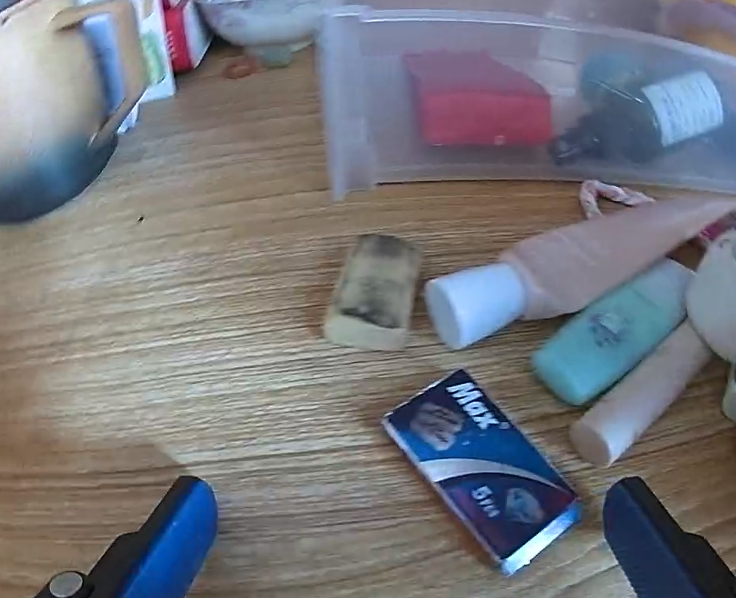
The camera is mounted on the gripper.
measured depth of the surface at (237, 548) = 11 cm
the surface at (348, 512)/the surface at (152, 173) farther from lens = the surface at (152, 173)
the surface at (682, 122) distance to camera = 17 cm
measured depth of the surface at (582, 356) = 13 cm
